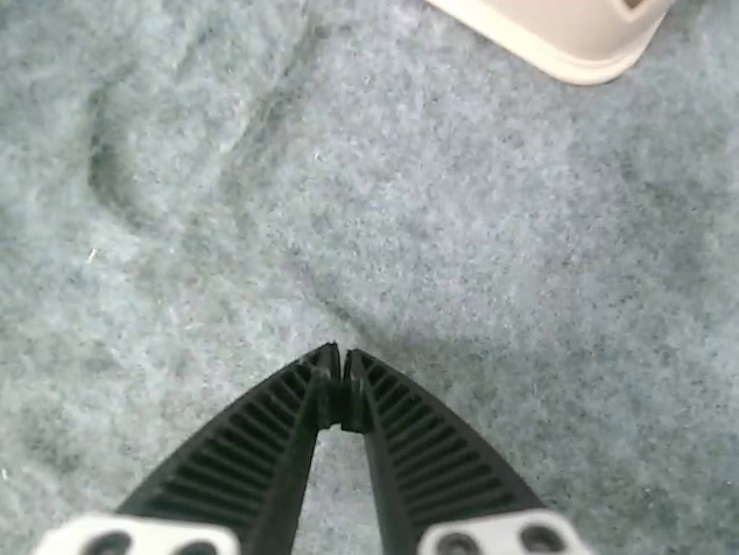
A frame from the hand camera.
(1) In this photo, does the basket at column 557, row 37 lie less than 30 centimetres from the point the shot was taken from? Return a boolean.
Solution: true
(2) What is the depth value of the spot at pixel column 486, row 217?
Solution: 14.4 centimetres
(3) Estimate depth: the spot at pixel column 143, row 71.
Solution: 14.4 centimetres
(4) From the camera's point of view, is the spot at pixel column 222, row 517 or the spot at pixel column 234, row 55 farther away?
Solution: the spot at pixel column 234, row 55
(5) how far apart the basket at column 557, row 37 and the spot at pixel column 143, row 71
Solution: 11.1 centimetres
